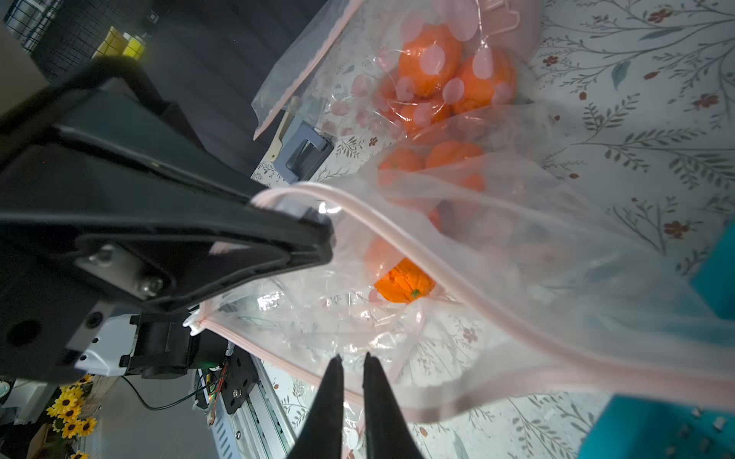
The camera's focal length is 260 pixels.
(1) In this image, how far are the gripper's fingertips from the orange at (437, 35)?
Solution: 12.1 inches.
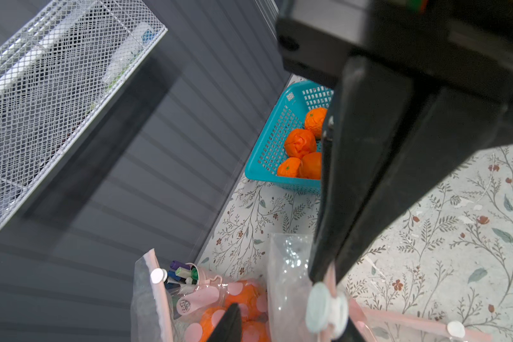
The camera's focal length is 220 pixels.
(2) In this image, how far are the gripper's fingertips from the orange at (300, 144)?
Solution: 16.6 inches.
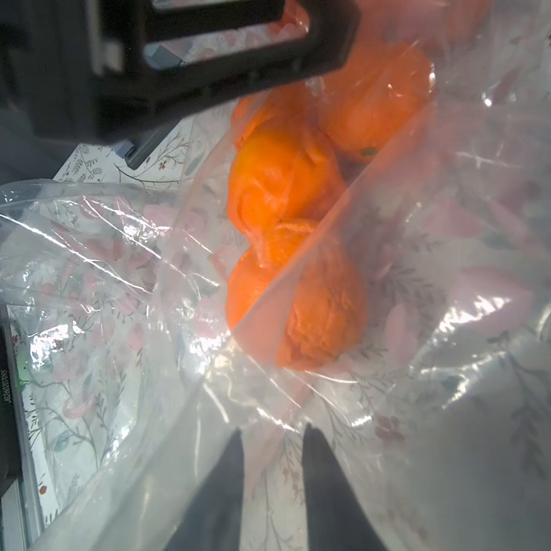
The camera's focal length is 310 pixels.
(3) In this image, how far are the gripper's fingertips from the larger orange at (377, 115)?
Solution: 6.7 inches.
